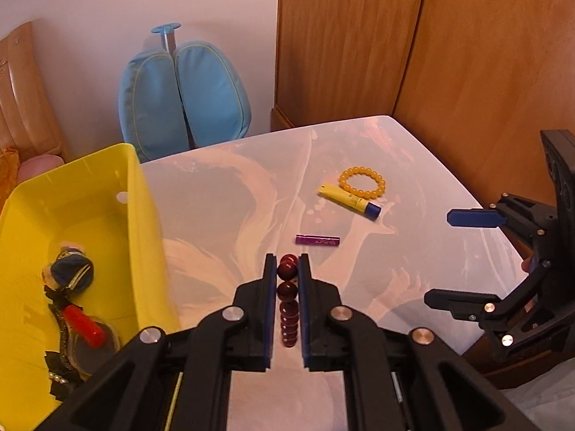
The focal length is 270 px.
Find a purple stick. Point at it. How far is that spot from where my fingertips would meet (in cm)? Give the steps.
Where the fingertips would meet: at (285, 266), depth ≈ 13.1 cm
Purple stick: at (317, 241), depth ≈ 35.0 cm
Ahead = object depth - fingertip depth = 35.0 - 13.1 = 21.9 cm
Right of the fingertips ≈ 4.2 cm
Down from the fingertips ≈ 2.4 cm
Distance = √(ahead² + right² + down²) = √(21.9² + 4.2² + 2.4²) = 22.4 cm
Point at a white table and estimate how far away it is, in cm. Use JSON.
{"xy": [246, 195], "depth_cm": 40.5}
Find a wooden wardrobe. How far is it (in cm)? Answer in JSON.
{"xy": [419, 22], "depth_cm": 43.9}
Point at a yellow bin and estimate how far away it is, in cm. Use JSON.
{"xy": [137, 226], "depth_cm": 21.7}
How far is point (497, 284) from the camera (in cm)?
30.1
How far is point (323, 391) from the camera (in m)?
0.223
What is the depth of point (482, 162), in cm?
42.3
